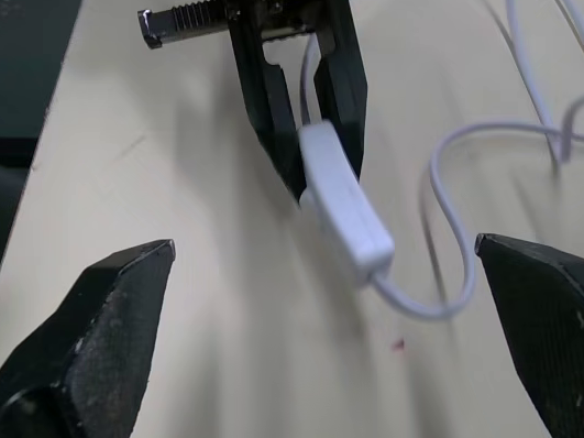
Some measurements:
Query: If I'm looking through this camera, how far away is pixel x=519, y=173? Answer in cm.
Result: approximately 25.6 cm
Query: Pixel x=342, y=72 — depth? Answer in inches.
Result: approximately 6.0 in
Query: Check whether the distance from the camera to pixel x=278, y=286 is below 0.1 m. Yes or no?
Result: no
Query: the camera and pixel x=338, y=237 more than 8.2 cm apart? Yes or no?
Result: yes
